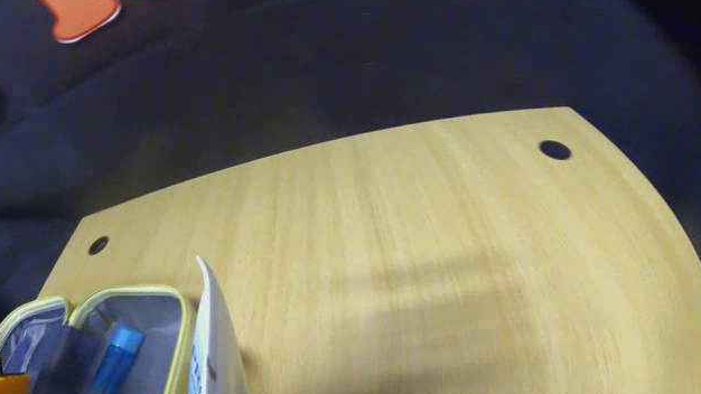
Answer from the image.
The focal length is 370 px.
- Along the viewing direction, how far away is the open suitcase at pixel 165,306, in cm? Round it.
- 36 cm
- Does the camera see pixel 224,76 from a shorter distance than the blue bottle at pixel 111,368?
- no
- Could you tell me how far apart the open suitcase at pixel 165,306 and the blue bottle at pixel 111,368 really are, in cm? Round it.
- 12 cm
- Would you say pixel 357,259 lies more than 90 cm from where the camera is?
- no
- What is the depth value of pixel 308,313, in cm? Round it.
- 38 cm
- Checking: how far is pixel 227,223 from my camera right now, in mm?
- 536 mm
